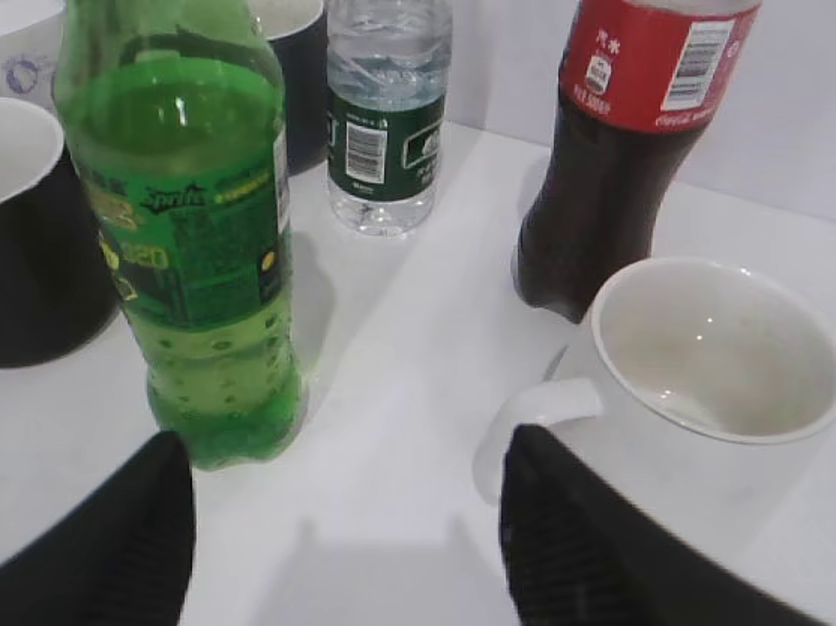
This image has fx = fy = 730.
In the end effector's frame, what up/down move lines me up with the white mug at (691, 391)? down: 63 millimeters
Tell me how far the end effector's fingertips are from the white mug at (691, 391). 204 millimeters
